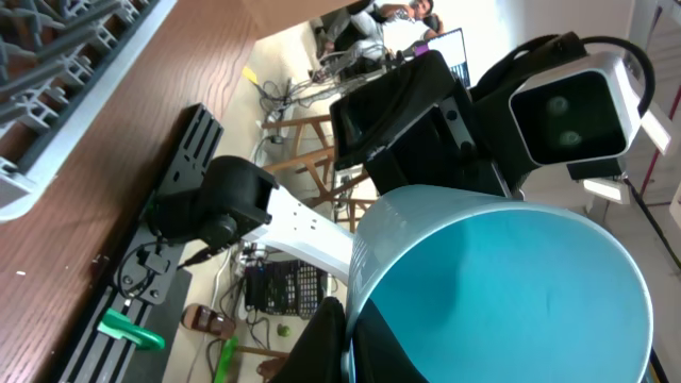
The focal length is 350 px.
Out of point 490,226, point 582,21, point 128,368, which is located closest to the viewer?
point 490,226

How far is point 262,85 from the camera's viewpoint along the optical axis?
2528 mm

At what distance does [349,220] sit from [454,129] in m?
2.27

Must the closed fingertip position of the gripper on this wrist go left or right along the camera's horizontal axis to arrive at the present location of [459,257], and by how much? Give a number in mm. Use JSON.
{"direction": "right", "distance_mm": 47}

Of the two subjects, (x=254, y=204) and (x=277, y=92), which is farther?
(x=277, y=92)

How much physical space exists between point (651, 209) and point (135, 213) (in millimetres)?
4813

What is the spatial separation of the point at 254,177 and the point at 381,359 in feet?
1.14

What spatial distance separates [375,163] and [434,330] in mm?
106

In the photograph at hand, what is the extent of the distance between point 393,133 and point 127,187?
39.4 cm

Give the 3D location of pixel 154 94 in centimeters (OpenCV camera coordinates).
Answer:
(-26.6, -13.9, 48.4)

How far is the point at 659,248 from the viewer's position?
3498mm

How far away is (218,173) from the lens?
373 millimetres

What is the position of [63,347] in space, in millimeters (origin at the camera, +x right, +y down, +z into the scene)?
(-266, 148, 326)

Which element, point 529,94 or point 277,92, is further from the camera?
point 277,92

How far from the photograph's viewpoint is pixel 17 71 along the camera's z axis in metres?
0.31

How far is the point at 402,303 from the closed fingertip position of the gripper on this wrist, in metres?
0.05

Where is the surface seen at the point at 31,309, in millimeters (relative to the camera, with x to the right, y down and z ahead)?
(-281, 105, 308)

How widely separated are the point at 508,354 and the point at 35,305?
0.39 meters

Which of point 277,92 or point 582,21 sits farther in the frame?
point 582,21

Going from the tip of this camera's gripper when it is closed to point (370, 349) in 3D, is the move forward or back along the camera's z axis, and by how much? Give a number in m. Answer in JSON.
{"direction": "back", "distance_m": 0.029}

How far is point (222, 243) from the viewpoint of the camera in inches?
15.24

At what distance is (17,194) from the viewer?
237 mm

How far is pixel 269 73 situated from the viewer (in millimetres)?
2668

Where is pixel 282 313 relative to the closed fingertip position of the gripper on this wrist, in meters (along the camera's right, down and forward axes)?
(-0.312, 0.591, 1.686)

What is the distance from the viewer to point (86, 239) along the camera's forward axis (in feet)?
1.19

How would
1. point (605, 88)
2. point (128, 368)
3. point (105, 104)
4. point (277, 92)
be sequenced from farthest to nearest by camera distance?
1. point (277, 92)
2. point (105, 104)
3. point (128, 368)
4. point (605, 88)

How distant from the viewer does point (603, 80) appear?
14.6 cm
